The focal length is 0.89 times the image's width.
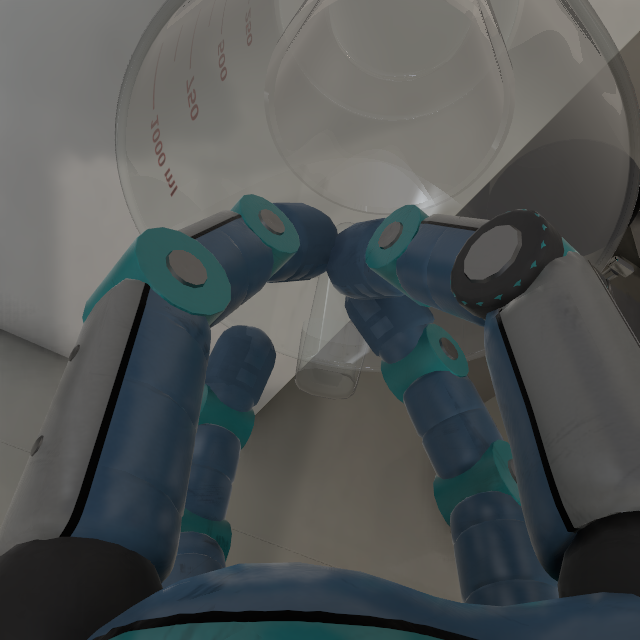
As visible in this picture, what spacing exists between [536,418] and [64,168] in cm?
32.5

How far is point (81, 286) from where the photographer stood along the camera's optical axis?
390 mm

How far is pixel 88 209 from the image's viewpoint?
34.0 centimetres

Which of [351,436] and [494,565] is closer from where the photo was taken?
[494,565]

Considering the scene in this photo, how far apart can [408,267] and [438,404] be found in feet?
0.112

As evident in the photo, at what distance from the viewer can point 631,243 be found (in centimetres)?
117.8

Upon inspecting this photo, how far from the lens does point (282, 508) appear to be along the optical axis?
1.572 ft

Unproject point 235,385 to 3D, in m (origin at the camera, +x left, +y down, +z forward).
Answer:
(0.020, 0.015, 0.134)

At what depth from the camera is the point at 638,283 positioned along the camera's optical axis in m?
1.168

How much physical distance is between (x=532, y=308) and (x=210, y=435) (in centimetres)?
8.3

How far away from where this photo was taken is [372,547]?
0.503 metres

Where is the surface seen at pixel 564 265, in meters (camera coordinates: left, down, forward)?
(-0.029, -0.006, 0.068)

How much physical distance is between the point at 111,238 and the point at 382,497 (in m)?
0.341

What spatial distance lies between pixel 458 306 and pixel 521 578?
0.045 metres

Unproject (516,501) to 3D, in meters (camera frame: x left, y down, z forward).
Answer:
(-0.035, 0.032, 0.102)

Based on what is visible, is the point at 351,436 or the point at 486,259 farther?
the point at 351,436

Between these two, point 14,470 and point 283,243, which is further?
point 14,470

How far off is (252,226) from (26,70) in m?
0.251

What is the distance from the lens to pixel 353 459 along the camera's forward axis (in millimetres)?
546

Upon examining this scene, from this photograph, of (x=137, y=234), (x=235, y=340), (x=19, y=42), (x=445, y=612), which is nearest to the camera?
(x=445, y=612)

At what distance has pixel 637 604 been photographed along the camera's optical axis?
3.9cm

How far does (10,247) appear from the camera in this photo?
37.2 cm

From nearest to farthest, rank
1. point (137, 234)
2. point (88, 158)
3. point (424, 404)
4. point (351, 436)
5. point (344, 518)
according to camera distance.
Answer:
point (424, 404) → point (88, 158) → point (137, 234) → point (344, 518) → point (351, 436)
